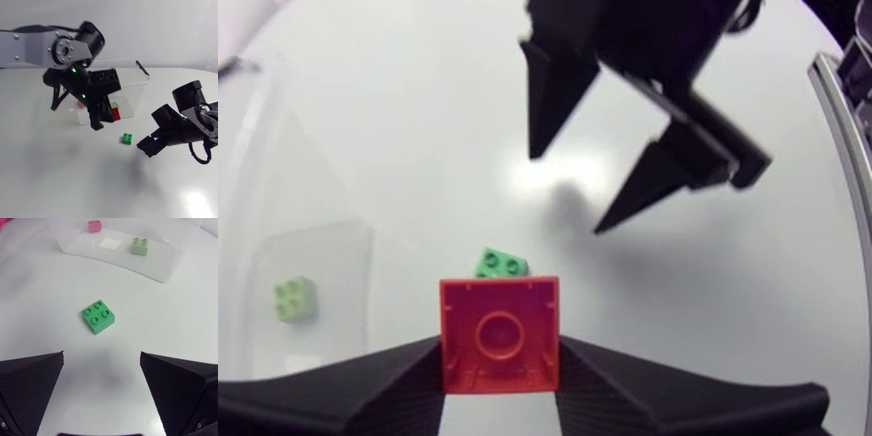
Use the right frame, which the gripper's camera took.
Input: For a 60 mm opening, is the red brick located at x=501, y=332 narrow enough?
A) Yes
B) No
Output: A
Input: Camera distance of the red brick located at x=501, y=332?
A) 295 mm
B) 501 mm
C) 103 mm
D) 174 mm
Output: C
